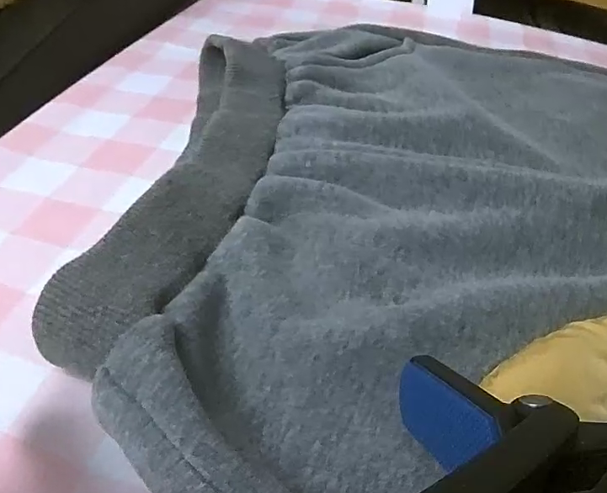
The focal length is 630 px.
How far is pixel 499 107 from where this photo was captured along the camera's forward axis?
0.301 meters

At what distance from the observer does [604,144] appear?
28.1 centimetres

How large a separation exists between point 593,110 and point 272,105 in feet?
0.603

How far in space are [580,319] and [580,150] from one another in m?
0.126

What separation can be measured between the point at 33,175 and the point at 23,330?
0.093 meters

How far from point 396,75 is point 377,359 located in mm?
182

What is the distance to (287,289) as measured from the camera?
0.177 metres

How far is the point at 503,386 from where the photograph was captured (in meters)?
0.153

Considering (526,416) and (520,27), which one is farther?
(520,27)

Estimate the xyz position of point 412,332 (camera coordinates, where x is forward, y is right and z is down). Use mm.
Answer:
(164, 29, 23)

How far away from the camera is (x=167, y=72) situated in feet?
1.122

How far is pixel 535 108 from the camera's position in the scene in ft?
1.004

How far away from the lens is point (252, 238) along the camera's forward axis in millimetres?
188

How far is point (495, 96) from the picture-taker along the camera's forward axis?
12.25 inches

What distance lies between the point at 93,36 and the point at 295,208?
234 millimetres

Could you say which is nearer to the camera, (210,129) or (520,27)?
(210,129)

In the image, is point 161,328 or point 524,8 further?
point 524,8

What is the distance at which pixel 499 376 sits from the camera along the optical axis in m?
0.156

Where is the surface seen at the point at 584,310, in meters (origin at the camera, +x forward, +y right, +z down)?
(0.176, 0.086, 0.020)

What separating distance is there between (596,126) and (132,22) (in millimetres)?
300

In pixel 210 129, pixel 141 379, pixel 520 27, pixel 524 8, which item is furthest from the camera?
pixel 524 8

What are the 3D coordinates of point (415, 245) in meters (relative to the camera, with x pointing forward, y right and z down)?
(0.192, 0.035, 0.000)

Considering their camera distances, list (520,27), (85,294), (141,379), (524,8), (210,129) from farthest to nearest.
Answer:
(524,8) → (520,27) → (210,129) → (85,294) → (141,379)
